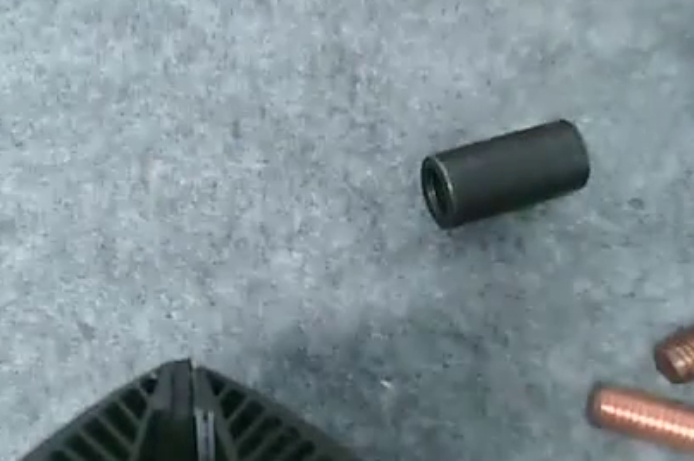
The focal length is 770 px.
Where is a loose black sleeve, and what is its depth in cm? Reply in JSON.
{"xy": [507, 174], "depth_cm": 17.5}
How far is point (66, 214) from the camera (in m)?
0.196
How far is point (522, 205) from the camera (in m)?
0.181
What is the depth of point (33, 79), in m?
0.216
